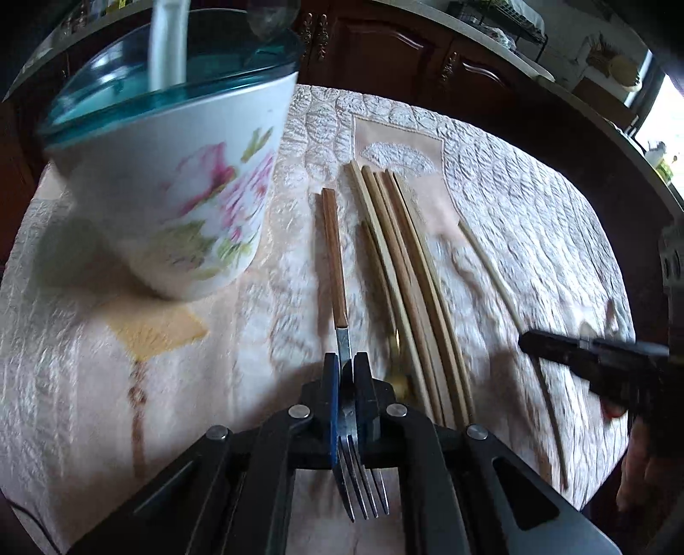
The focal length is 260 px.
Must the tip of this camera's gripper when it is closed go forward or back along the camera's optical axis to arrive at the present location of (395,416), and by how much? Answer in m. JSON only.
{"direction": "back", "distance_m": 0.051}

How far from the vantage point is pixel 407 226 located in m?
0.194

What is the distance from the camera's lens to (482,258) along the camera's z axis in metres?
0.201

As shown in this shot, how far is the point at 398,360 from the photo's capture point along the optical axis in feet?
0.463

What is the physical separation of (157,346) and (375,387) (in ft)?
0.369

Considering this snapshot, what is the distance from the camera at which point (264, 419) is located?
4.34 inches

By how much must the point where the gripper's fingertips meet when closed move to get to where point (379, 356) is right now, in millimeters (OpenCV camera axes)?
(21, 0, 10)

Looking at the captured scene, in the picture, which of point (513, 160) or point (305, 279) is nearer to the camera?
point (305, 279)

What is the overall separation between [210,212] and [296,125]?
0.572ft

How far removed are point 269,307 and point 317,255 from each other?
47mm

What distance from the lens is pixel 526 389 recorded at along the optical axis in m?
0.146

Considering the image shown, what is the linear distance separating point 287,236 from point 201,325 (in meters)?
0.079

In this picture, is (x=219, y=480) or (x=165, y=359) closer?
(x=219, y=480)

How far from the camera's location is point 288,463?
62mm

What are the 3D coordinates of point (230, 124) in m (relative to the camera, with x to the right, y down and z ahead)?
(-0.033, -0.051, 0.062)

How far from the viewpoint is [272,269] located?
0.506 feet

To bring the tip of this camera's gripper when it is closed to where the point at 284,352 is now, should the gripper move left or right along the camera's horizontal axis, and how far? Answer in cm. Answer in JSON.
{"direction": "left", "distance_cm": 2.9}

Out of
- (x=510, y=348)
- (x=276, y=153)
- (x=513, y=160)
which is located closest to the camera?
(x=276, y=153)

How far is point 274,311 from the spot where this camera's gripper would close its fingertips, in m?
0.045

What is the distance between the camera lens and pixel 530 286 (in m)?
0.200

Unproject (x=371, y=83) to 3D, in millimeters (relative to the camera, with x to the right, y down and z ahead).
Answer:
(90, -639, 604)

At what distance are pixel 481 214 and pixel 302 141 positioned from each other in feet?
0.628

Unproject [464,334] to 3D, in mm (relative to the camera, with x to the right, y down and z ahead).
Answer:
(81, 27, 159)

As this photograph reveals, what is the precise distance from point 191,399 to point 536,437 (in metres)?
0.218

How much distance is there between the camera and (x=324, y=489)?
98 mm

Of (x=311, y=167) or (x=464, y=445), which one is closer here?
(x=464, y=445)

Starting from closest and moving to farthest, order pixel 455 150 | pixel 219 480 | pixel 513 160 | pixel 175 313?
pixel 219 480
pixel 175 313
pixel 455 150
pixel 513 160
